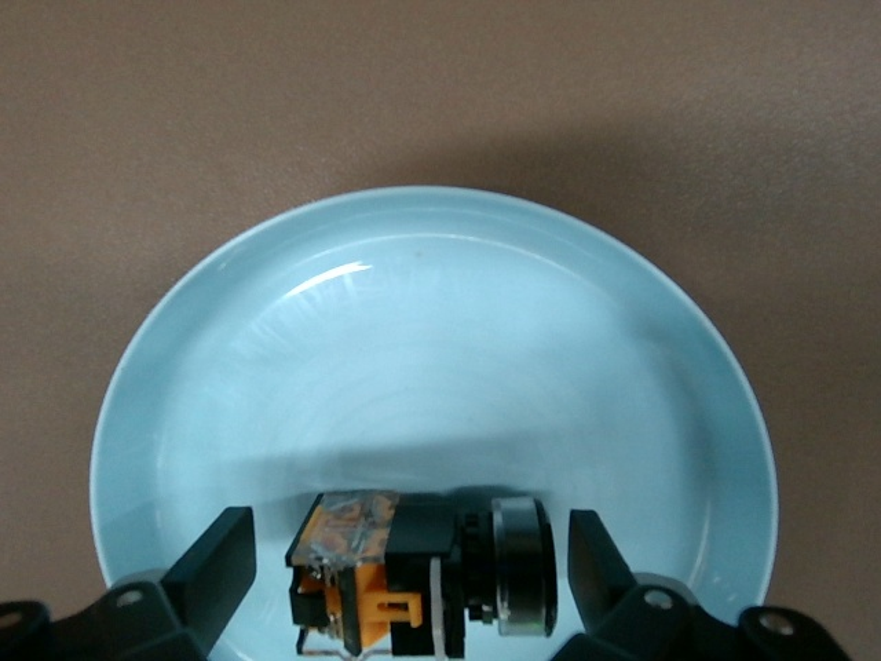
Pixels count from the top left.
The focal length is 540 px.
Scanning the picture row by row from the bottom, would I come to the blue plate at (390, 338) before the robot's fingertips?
No
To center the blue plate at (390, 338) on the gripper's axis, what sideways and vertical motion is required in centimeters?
Left: 0.5 centimetres, then up: 6.3 centimetres
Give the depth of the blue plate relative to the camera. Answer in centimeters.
14.8 centimetres
